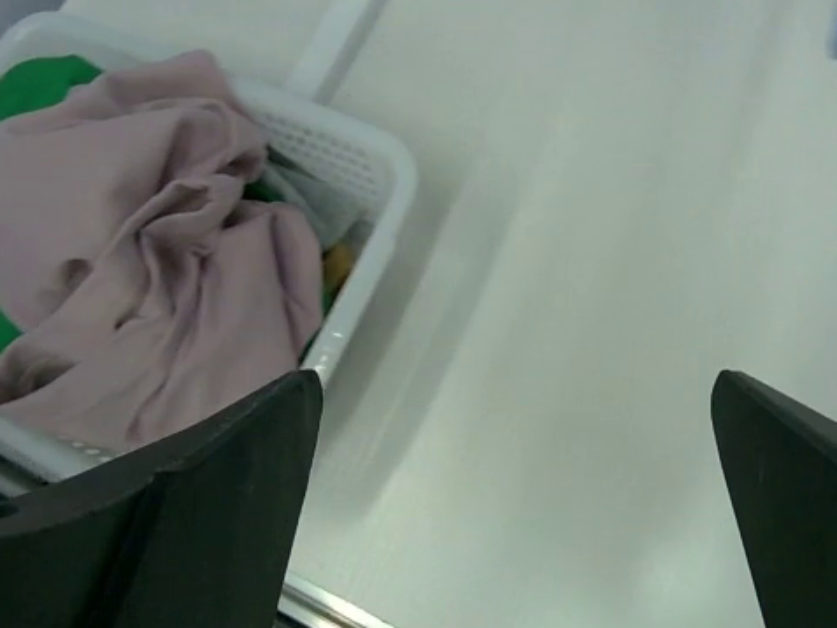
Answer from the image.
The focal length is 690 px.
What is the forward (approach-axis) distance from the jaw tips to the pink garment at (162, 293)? The pink garment: 157 mm.
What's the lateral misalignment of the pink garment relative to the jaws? Approximately 190 mm to the left.
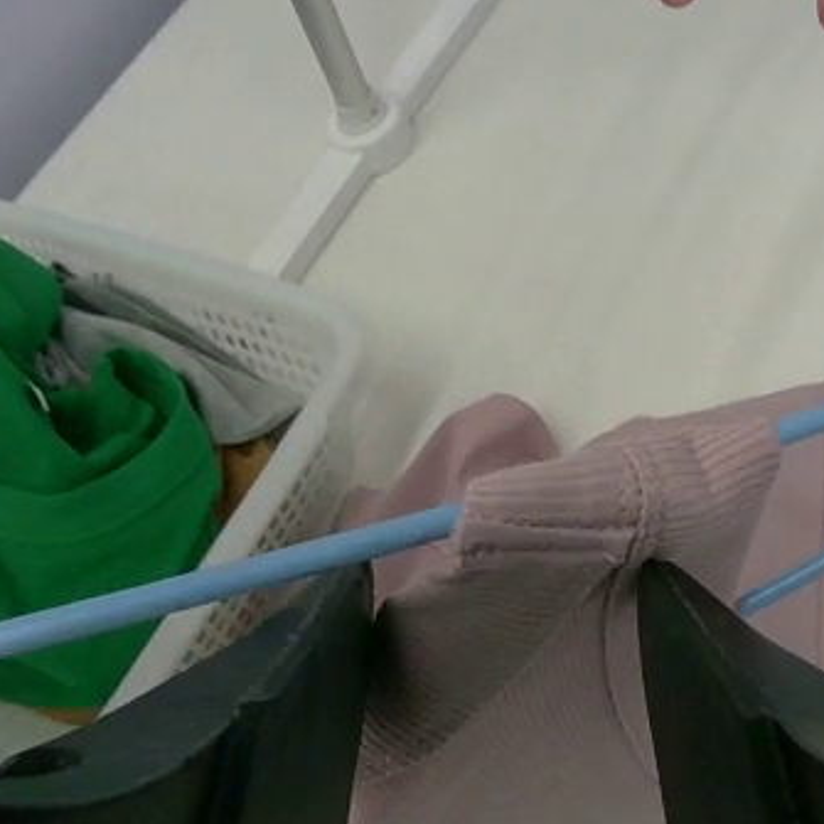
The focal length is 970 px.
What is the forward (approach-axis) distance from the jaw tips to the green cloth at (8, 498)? The green cloth: 179 mm.
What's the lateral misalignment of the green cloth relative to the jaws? Approximately 221 mm to the left.
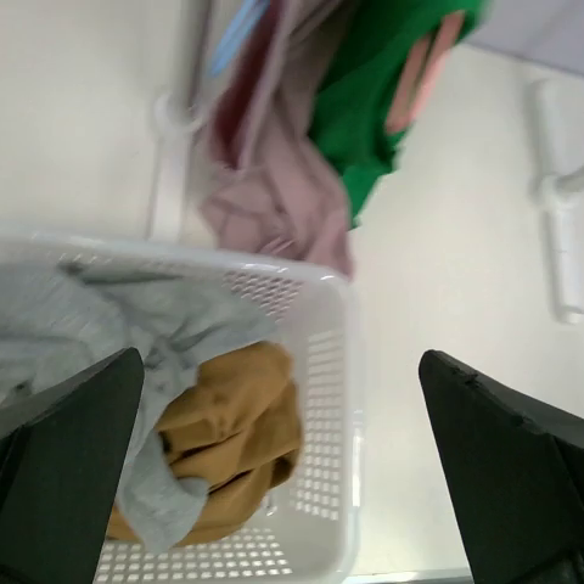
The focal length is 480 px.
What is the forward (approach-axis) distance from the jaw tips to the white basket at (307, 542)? The white basket: 18 mm.
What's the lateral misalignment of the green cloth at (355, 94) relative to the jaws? Approximately 52 mm to the right.
